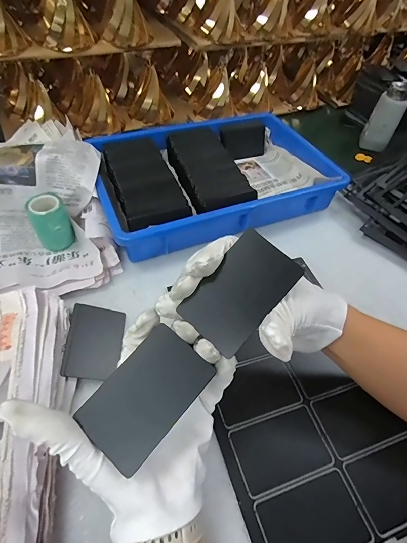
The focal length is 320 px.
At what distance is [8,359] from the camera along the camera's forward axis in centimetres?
28.7

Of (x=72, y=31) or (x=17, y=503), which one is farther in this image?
(x=72, y=31)

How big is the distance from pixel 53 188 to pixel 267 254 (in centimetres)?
33.5

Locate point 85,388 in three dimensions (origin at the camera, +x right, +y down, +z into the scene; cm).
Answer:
(-12.0, 11.9, 32.4)

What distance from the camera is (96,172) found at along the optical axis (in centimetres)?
44.1

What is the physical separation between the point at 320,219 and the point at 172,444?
40.2 centimetres

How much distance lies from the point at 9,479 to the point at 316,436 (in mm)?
267

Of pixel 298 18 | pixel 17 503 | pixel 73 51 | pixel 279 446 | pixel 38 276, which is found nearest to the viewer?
pixel 17 503

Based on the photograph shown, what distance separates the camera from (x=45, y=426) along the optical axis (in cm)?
19.0

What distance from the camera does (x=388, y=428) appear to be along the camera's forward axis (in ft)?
1.06

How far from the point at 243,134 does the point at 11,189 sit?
0.40 metres

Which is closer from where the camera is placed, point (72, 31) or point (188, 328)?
point (188, 328)

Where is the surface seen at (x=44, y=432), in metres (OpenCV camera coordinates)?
(-0.094, 0.095, 0.188)

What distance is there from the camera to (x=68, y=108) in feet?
2.16

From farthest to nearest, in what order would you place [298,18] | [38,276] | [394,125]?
[298,18] > [394,125] > [38,276]

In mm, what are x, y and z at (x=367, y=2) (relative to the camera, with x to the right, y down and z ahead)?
(347, -569, 672)

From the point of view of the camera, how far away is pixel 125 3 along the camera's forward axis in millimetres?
513

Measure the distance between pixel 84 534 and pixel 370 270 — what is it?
17.33 inches

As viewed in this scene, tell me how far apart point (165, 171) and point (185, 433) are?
38.4cm

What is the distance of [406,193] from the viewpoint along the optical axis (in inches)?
18.71

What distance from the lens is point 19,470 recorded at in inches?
9.54

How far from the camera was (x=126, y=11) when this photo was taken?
51.9 centimetres

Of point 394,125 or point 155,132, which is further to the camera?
point 394,125
